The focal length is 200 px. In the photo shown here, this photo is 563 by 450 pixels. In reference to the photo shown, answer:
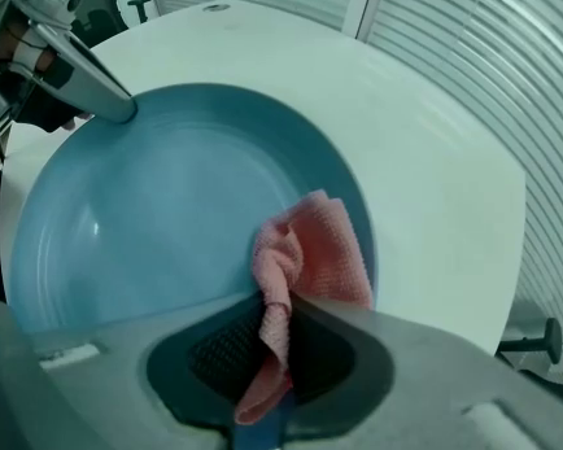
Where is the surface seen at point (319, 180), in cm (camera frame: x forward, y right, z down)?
(12.6, 2.6, -2.9)

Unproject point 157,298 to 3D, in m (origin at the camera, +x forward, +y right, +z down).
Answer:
(0.111, -0.077, 0.049)

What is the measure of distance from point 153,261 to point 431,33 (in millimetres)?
460

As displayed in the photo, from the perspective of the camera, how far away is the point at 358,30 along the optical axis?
0.770 ft

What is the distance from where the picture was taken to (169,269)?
0.116m

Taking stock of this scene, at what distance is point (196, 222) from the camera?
0.126 meters

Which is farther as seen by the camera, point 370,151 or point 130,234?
point 370,151

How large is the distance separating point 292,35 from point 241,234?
13.12 inches

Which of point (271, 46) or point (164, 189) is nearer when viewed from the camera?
point (164, 189)

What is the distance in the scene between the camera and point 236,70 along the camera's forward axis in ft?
0.613

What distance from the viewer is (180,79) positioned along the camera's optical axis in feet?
0.581

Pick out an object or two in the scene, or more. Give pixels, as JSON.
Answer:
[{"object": "pink cloth", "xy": [317, 257]}]

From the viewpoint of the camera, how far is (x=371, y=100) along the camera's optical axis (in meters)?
0.186

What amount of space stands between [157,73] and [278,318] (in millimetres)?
301

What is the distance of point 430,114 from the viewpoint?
191 millimetres

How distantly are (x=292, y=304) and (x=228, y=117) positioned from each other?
14.3 cm

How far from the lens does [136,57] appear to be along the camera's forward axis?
0.635ft
